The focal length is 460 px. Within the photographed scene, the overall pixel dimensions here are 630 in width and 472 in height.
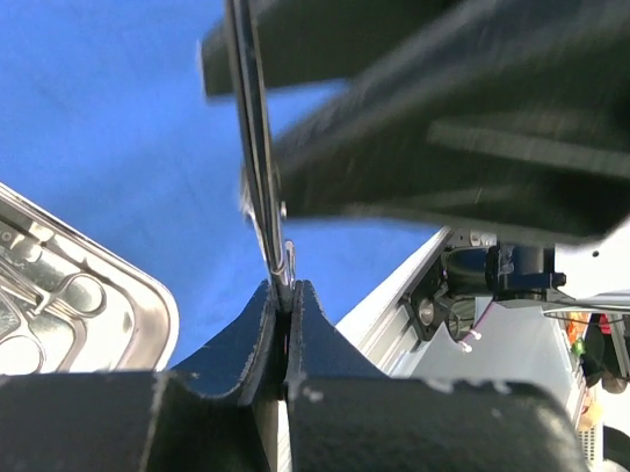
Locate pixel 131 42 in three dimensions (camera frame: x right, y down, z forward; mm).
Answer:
(-122, -129, 300)

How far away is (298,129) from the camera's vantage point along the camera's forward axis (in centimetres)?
8.3

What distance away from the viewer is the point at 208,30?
13.55 inches

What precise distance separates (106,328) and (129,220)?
0.068 meters

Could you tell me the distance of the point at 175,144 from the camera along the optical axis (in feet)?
1.040

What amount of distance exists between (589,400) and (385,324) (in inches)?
32.37

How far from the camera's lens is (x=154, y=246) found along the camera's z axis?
0.982 ft

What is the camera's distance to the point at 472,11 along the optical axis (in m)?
0.074

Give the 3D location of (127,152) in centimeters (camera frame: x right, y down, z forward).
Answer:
(-12.1, -5.4, 29.2)

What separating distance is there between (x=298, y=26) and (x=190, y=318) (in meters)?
0.245

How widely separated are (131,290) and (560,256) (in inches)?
15.70

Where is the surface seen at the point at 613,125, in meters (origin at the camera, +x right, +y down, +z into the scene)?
(0.056, -0.021, 0.085)

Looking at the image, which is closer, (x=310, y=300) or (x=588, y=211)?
(x=588, y=211)

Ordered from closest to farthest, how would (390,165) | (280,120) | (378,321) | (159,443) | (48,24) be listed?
(159,443)
(390,165)
(48,24)
(280,120)
(378,321)

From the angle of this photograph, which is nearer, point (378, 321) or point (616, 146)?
point (616, 146)

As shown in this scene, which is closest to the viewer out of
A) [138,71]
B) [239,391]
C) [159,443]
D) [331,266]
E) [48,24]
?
[159,443]

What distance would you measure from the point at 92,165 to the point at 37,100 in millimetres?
46

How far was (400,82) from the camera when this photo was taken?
7.6 centimetres

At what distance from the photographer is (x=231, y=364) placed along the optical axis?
0.260 ft

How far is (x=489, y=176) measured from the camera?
95 mm

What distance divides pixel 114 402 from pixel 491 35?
2.84 inches

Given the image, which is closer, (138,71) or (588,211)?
(588,211)

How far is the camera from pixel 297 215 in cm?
9.3
